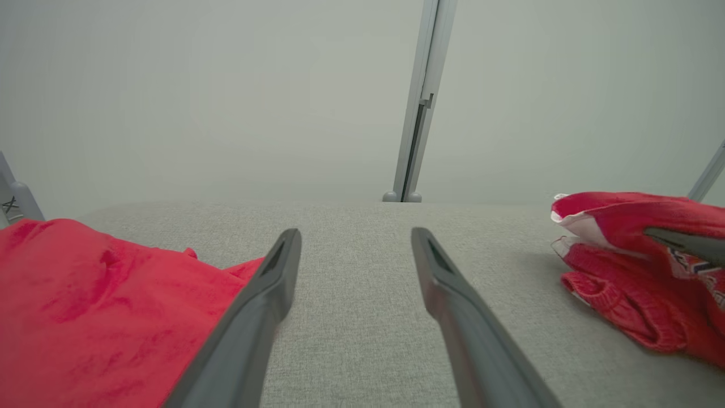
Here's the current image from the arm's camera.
> Depth reading at point (181, 347)? Reply in plain English.
It's about 178 millimetres away.
> Along the viewing direction, how far away is point (392, 361)? Reply in plain English.
Point (392, 361) sits about 197 millimetres away.
> ok so point (340, 83) and point (441, 285), which one is further away from the camera in this shot
Reply in plain English.
Point (340, 83), I'd say.
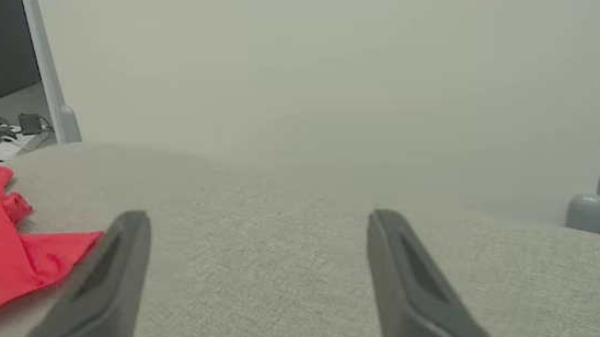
> Depth reading at point (143, 189)? Reply in plain English.
It's about 433 millimetres away.
> Along the viewing direction, how far away is point (186, 321)? Reply in plain English.
Point (186, 321) sits about 271 millimetres away.
> ok so point (356, 264) and point (101, 306), which one is further away from the camera in this shot
Reply in plain English.
Point (356, 264), I'd say.
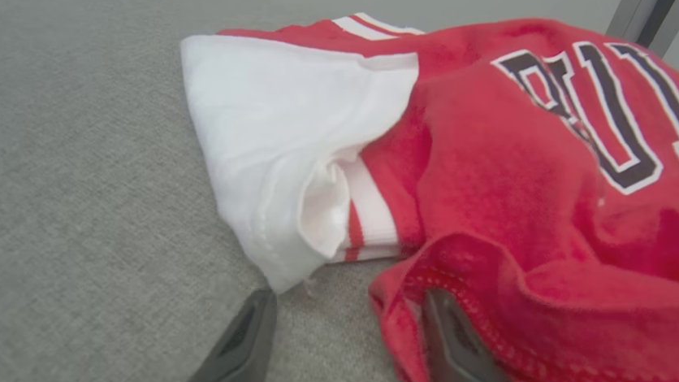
> Depth reading at point (398, 162)? Reply in plain English.
It's about 118 millimetres away.
> Along the viewing direction, how far away is point (256, 102)? Reply in plain English.
Point (256, 102) sits about 143 millimetres away.
> ok so point (446, 95) and point (528, 242), which one is further away from the camera in this shot
Reply in plain English.
Point (446, 95), I'd say.
